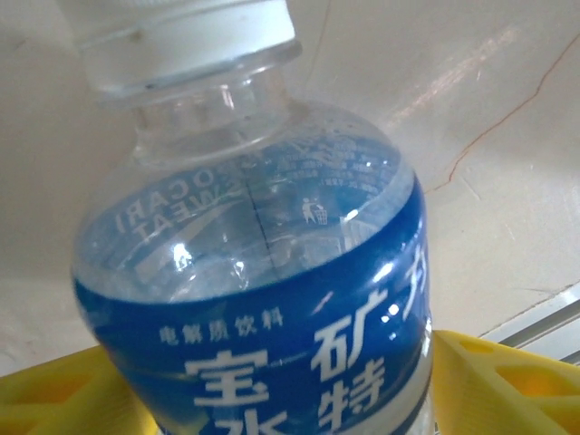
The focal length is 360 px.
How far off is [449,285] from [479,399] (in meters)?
0.065

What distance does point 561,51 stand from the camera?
91 mm

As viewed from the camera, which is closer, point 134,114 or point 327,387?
point 327,387

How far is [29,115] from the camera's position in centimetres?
8.7

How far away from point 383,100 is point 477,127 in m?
0.029

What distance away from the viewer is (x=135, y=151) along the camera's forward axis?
0.300 feet

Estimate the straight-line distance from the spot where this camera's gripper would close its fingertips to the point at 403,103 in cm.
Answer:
7.1

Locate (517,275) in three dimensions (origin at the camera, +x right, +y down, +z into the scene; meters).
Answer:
(0.081, 0.021, 0.125)

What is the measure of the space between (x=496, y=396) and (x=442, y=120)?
6.8 cm

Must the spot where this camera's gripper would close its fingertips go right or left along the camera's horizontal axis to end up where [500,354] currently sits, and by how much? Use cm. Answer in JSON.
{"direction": "right", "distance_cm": 4.3}

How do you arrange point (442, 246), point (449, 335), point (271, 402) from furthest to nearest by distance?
point (442, 246)
point (449, 335)
point (271, 402)

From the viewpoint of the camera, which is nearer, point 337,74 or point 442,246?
point 337,74

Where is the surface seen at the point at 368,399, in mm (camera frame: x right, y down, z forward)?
(15, 35, 68)

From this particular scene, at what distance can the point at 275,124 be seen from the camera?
0.312ft

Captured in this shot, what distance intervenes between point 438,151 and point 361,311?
0.061m

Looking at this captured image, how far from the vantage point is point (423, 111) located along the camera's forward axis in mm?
95

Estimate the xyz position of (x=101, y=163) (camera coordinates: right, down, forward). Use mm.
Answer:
(-51, -14, 95)

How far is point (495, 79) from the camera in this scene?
0.305 feet

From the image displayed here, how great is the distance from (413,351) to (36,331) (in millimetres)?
121

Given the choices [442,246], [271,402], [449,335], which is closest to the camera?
[271,402]

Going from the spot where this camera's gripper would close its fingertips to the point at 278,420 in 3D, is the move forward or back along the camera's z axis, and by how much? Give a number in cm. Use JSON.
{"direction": "back", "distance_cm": 3.2}

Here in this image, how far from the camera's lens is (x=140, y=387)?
6.2 centimetres

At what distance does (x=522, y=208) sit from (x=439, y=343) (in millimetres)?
59

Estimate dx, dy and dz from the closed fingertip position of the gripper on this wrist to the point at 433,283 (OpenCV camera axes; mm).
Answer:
(48, -12, 30)

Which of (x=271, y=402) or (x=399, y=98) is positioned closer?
(x=271, y=402)

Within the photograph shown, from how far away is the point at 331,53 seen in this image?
0.087 metres

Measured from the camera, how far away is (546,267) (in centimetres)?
12.5
